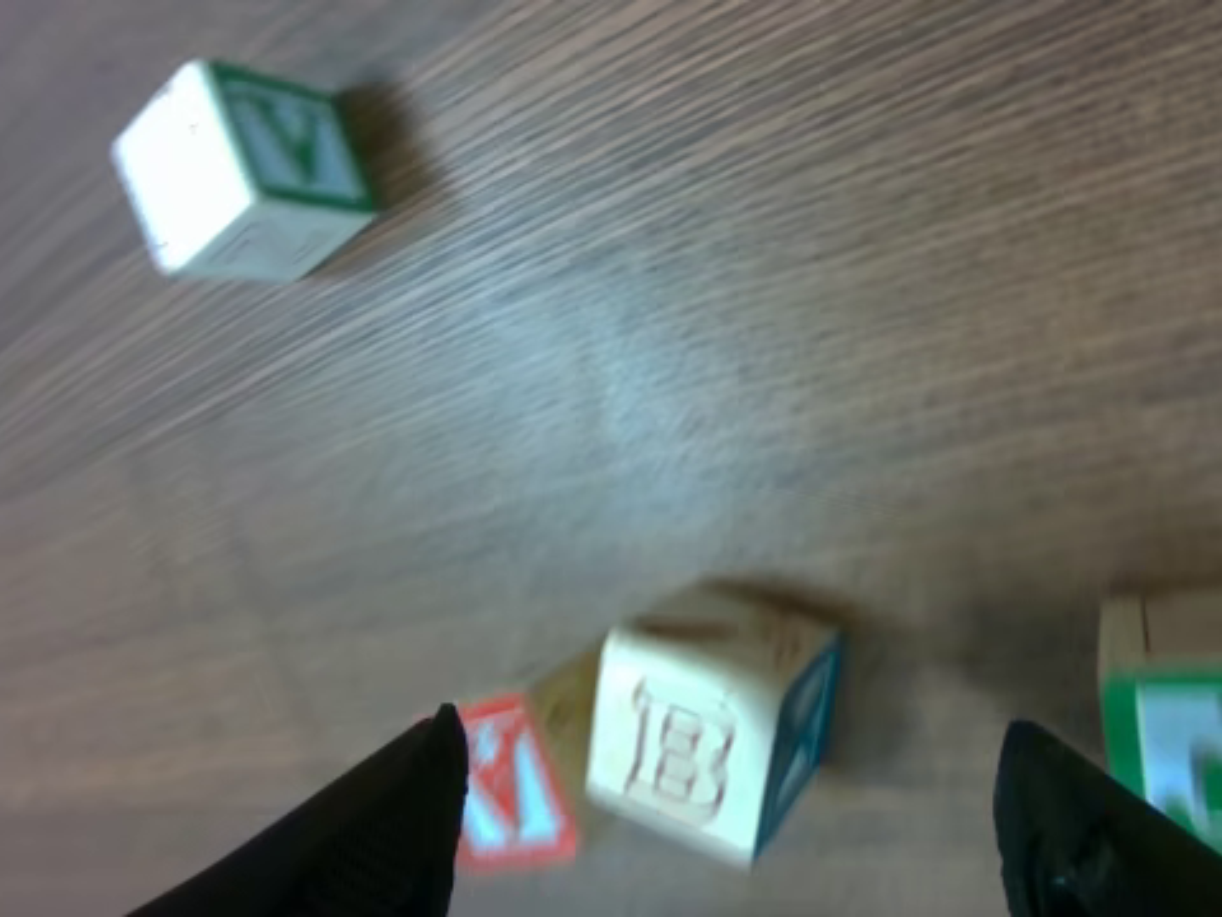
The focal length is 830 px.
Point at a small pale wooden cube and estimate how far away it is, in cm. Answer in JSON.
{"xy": [238, 166], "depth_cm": 15.0}
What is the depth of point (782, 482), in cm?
14.5
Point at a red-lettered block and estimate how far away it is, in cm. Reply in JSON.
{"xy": [525, 816], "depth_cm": 14.0}
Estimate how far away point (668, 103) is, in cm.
14.4
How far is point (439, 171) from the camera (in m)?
0.17
